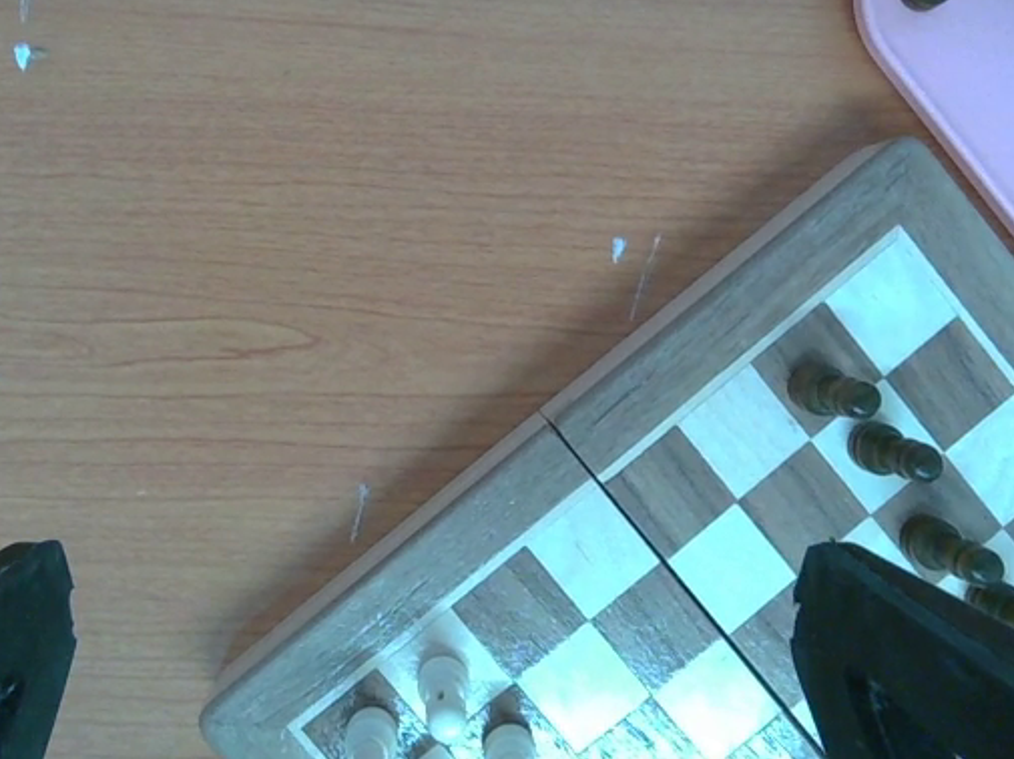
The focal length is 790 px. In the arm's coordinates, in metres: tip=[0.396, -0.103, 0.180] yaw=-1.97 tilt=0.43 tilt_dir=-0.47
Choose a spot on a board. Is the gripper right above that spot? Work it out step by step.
Board: pixel (603, 567)
Going straight down, the gripper lands at: (417, 411)
Error right in the picture ~ 0.056 m
Error up in the picture ~ -0.045 m
Picture right, in the arm's axes = (cos(yaw), sin(yaw)) = (cos(-1.97), sin(-1.97)) = (-0.389, -0.921)
Picture up, in the arm's axes = (-sin(yaw), cos(yaw)) = (0.921, -0.389)
Move = error right * picture right + error up * picture up = 0.056 * (-0.389, -0.921) + (-0.045) * (0.921, -0.389) = (-0.063, -0.034) m
Goal = tip + move = (0.396, -0.103) + (-0.063, -0.034) = (0.333, -0.137) m
Length of the move = sqrt((-0.063)**2 + (-0.034)**2) = 0.072 m
Lined up (within 0.02 m)? 0.072 >= 0.02, so no
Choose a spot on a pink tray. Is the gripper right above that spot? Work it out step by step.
Pink tray: pixel (982, 65)
Going straight down, the gripper lands at: (417, 411)
Error right in the picture ~ 0.189 m
Error up in the picture ~ 0.116 m
Picture right, in the arm's axes = (cos(yaw), sin(yaw)) = (cos(-1.97), sin(-1.97)) = (-0.389, -0.921)
Picture up, in the arm's axes = (-sin(yaw), cos(yaw)) = (0.921, -0.389)
Move = error right * picture right + error up * picture up = 0.189 * (-0.389, -0.921) + 0.116 * (0.921, -0.389) = (0.033, -0.219) m
Goal = tip + move = (0.396, -0.103) + (0.033, -0.219) = (0.429, -0.322) m
Length of the move = sqrt(0.033**2 + (-0.219)**2) = 0.221 m
Lined up (within 0.02 m)? 0.221 >= 0.02, so no
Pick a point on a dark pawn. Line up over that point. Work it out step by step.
Dark pawn: pixel (932, 541)
Going straight down, the gripper lands at: (417, 411)
Error right in the picture ~ 0.155 m
Error up in the picture ~ -0.036 m
Picture right, in the arm's axes = (cos(yaw), sin(yaw)) = (cos(-1.97), sin(-1.97)) = (-0.389, -0.921)
Picture up, in the arm's axes = (-sin(yaw), cos(yaw)) = (0.921, -0.389)
Move = error right * picture right + error up * picture up = 0.155 * (-0.389, -0.921) + (-0.036) * (0.921, -0.389) = (-0.093, -0.129) m
Goal = tip + move = (0.396, -0.103) + (-0.093, -0.129) = (0.303, -0.232) m
Length of the move = sqrt((-0.093)**2 + (-0.129)**2) = 0.159 m
Lined up before moving (within 0.02 m)? 0.159 >= 0.02, so no
